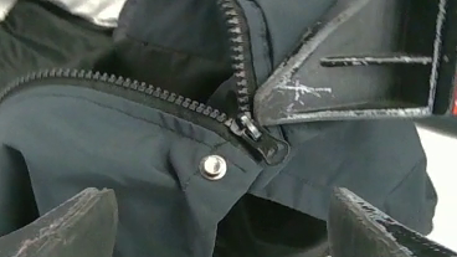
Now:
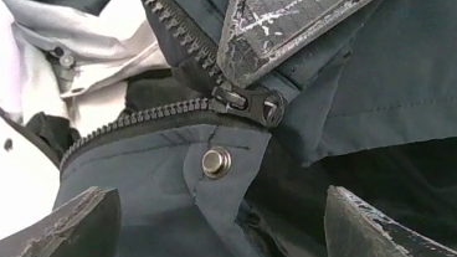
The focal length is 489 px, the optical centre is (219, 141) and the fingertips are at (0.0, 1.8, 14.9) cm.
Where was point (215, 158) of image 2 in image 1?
[219, 166]
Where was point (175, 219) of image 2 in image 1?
[145, 190]
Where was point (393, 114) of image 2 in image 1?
[300, 185]
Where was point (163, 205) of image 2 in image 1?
[146, 176]
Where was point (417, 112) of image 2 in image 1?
[312, 191]
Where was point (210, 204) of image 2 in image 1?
[200, 198]
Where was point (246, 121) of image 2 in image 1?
[250, 149]
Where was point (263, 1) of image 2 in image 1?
[306, 76]
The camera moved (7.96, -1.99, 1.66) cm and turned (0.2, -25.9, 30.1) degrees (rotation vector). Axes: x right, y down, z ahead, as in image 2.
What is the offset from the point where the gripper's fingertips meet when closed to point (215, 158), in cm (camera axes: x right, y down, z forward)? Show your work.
Match in image 1: (219, 166)
Lens distortion: small
Without the rotation = (219, 166) rotated by (-0.2, 25.9, -30.1) degrees = (460, 105)
Shift in x = 460 − 215 = 245 px
Pixels from centre = 460 − 219 = 241 px
Depth = (focal length × move right − pixels from centre × move ahead) / shift = (489 × 7.96 − 241 × 1.66) / 245 = (3892.44 − 400.06) / 245 = 3492.38 / 245 = 14.3 cm
Right of the camera = (x − centre x) × depth / focal length = (215 − 219) × 14.3 / 489 = -0.1 cm
Down from the camera = (y − centre y) × depth / focal length = (158 − 141) × 14.3 / 489 = 0.5 cm
From the fingertips = (right, down, depth) − fingertips = (-0.1, 0.5, 14.3) − (0.0, 1.8, 14.9) = (-0.1, -1.3, -0.6) cm
If I closed now, would that point be between the fingertips? maybe
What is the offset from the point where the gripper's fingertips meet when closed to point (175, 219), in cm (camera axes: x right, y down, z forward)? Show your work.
Match in image 1: (145, 190)
Lens distortion: small
Without the rotation = (145, 190) rotated by (-0.2, 25.9, -30.1) degrees = (398, 166)
Shift in x = 398 − 175 = 223 px
Pixels from centre = 398 − 219 = 179 px
Depth = (focal length × move right − pixels from centre × move ahead) / shift = (489 × 7.96 − 179 × 1.66) / 223 = (3892.44 − 297.14) / 223 = 3595.3 / 223 = 16.1 cm
Right of the camera = (x − centre x) × depth / focal length = (175 − 219) × 16.1 / 489 = -1.4 cm
Down from the camera = (y − centre y) × depth / focal length = (219 − 141) × 16.1 / 489 = 2.6 cm
From the fingertips = (right, down, depth) − fingertips = (-1.4, 2.6, 16.1) − (0.0, 1.8, 14.9) = (-1.4, 0.8, 1.2) cm
If I closed now, would that point be between the fingertips? maybe
